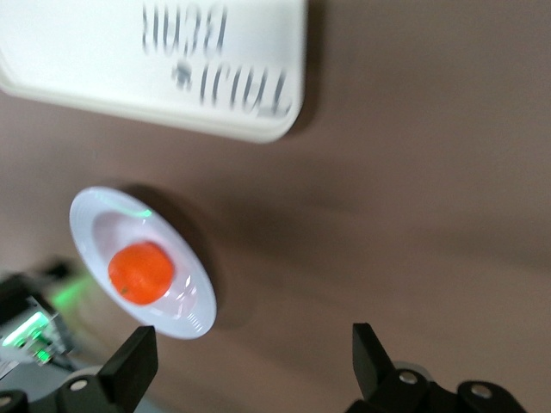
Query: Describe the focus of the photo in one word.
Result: Blurry
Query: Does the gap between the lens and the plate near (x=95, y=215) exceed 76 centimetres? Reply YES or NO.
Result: NO
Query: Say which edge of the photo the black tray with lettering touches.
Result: The tray is white, not black; top edge.
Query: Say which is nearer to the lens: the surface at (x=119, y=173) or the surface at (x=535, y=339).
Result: The surface at (x=535, y=339) is closest.
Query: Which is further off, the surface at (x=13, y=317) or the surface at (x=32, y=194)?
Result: The surface at (x=13, y=317) is more distant.
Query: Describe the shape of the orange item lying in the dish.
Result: Round, like a ball
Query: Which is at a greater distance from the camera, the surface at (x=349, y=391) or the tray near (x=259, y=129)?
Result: Looks like the surface at (x=349, y=391).
